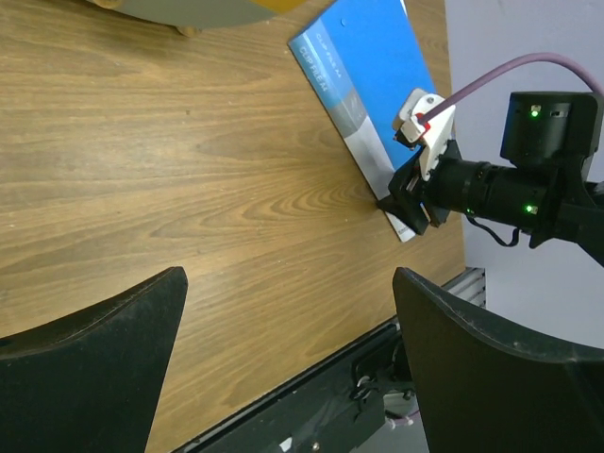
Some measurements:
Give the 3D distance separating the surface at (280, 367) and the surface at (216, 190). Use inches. 7.9 inches
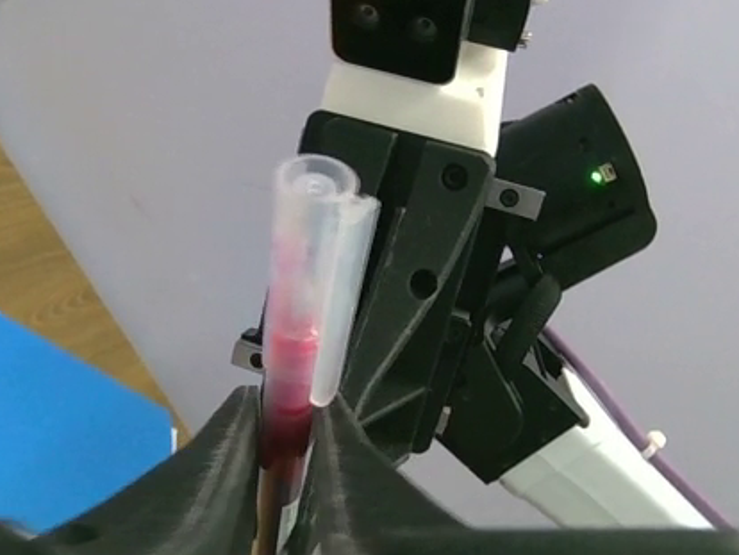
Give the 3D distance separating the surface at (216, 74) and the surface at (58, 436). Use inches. 15.5 inches
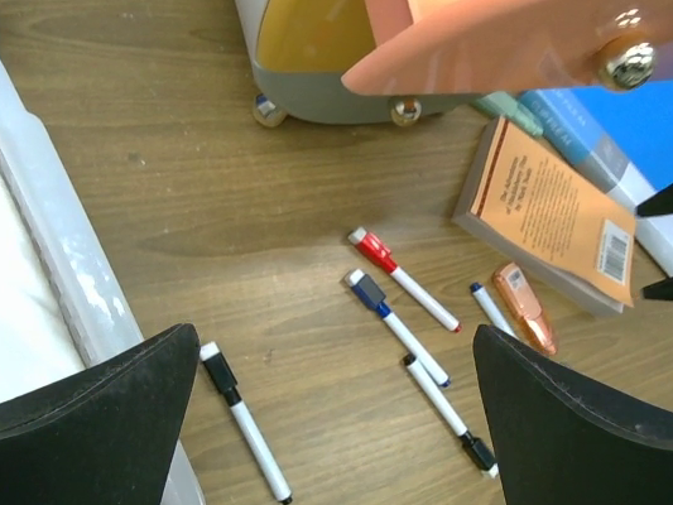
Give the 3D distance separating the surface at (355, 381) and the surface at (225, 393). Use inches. 3.6 inches
